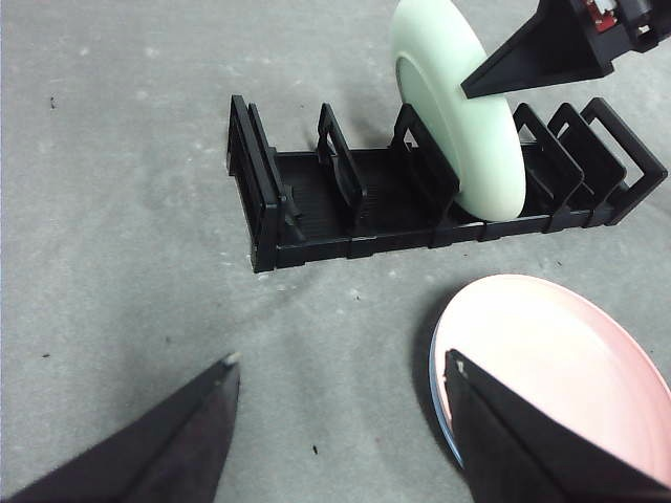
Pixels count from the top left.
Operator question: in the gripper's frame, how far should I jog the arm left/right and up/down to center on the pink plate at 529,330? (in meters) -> right by 0.156 meters and down by 0.132 meters
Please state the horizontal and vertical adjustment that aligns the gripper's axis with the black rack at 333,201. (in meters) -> left by 0.010 meters and down by 0.036 meters
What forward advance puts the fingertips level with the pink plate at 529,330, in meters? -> 0.249 meters
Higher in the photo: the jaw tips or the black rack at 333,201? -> the black rack at 333,201
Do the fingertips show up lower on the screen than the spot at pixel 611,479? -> no
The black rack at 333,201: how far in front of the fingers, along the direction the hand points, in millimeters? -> 313 millimeters
